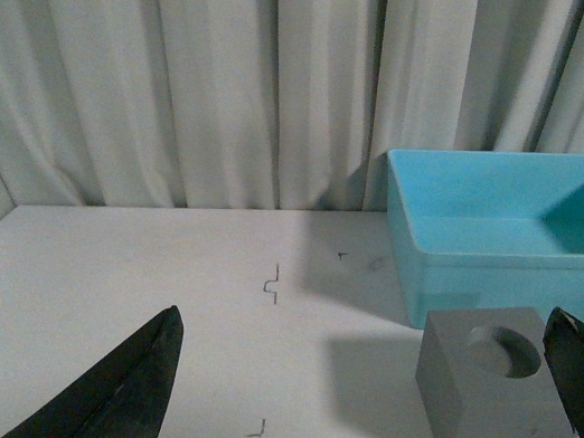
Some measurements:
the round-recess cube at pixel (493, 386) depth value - 29.3cm
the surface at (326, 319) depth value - 46.7cm
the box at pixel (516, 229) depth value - 60.0cm
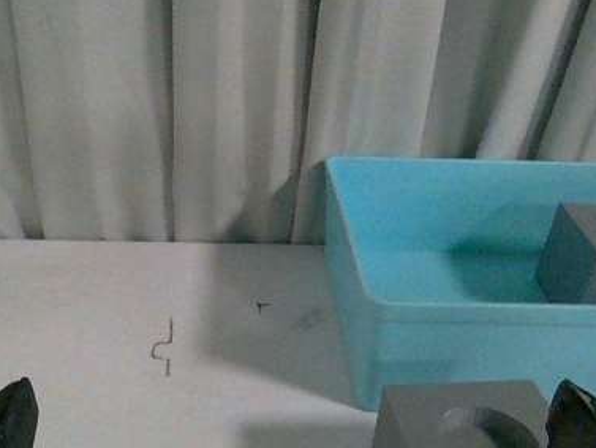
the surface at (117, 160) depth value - 58.3cm
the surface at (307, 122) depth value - 58.2cm
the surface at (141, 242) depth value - 63.5cm
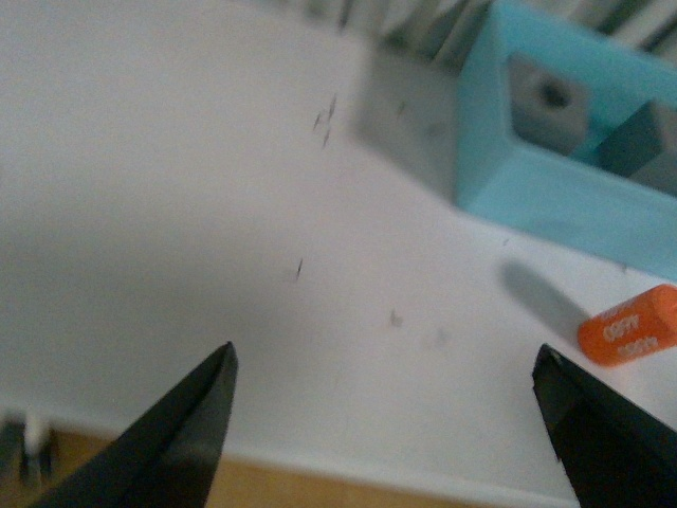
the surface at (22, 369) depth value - 26.1cm
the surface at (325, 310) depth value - 33.8cm
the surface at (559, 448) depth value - 9.0cm
